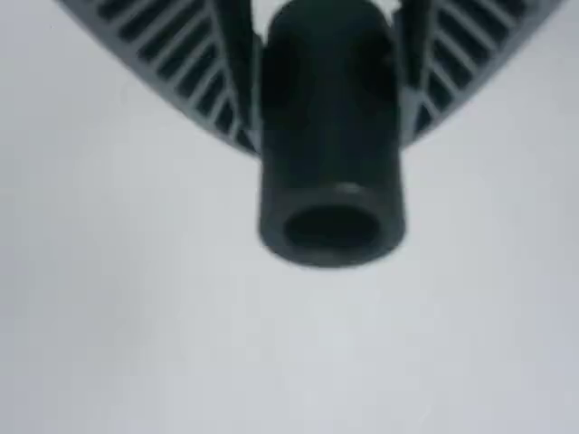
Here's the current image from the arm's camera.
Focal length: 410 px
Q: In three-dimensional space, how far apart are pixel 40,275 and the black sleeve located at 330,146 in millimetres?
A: 245 millimeters.
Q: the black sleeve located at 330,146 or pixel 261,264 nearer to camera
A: The black sleeve located at 330,146.
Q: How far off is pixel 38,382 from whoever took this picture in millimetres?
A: 279 millimeters.
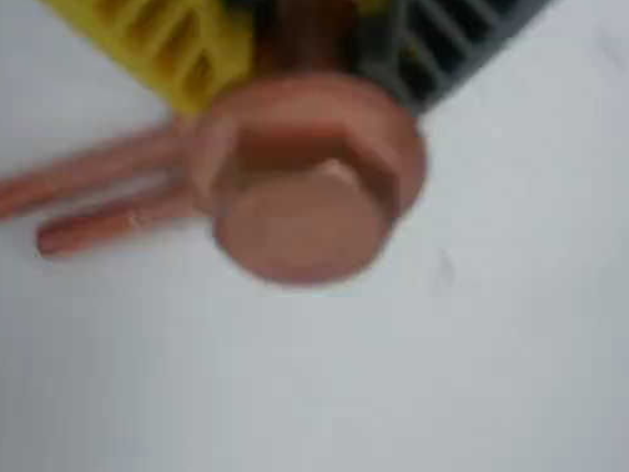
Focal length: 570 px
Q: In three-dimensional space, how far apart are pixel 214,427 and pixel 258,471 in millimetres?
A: 30 millimeters.
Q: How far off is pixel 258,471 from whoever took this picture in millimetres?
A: 268 millimeters.
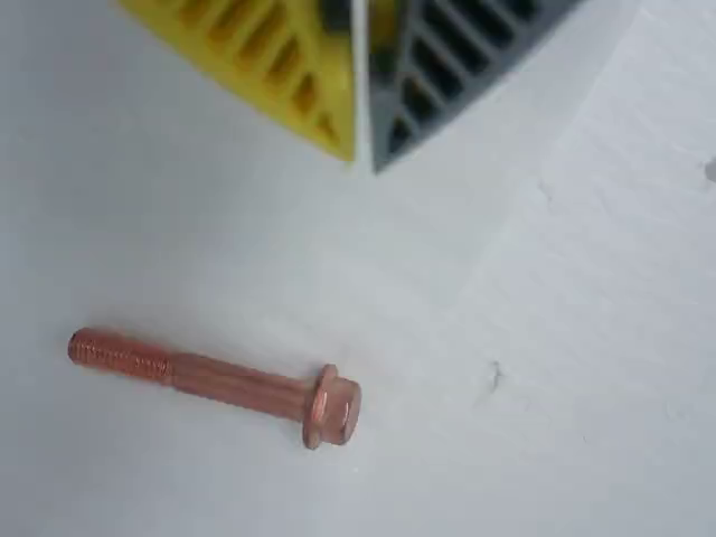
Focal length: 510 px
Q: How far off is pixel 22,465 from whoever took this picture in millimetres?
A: 208 millimeters.
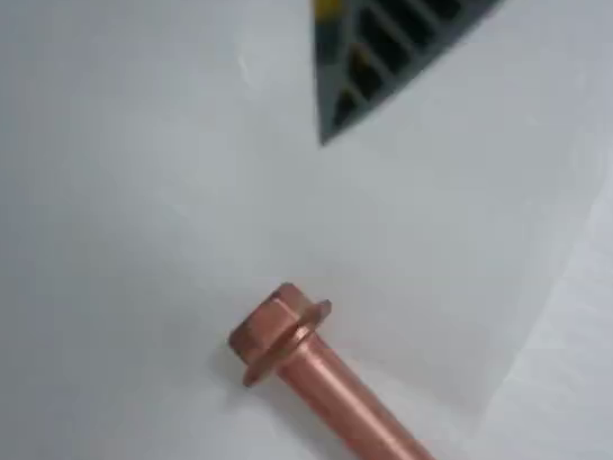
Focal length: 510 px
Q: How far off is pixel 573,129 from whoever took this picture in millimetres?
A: 200 millimeters.
